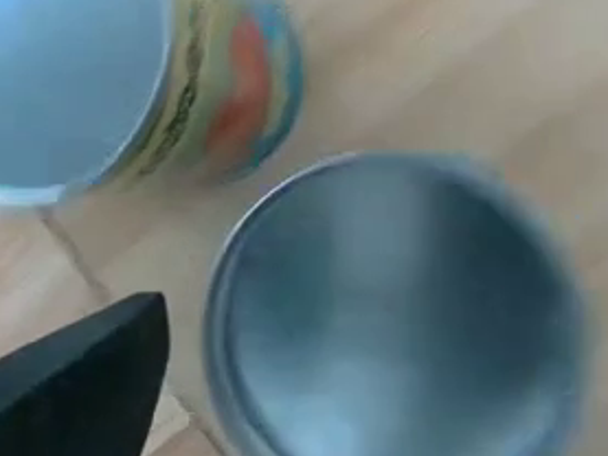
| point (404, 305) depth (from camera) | 12.8 cm |
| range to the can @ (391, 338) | 13.0 cm |
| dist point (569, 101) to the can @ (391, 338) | 11.7 cm |
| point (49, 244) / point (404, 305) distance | 21.3 cm |
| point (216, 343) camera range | 13.7 cm |
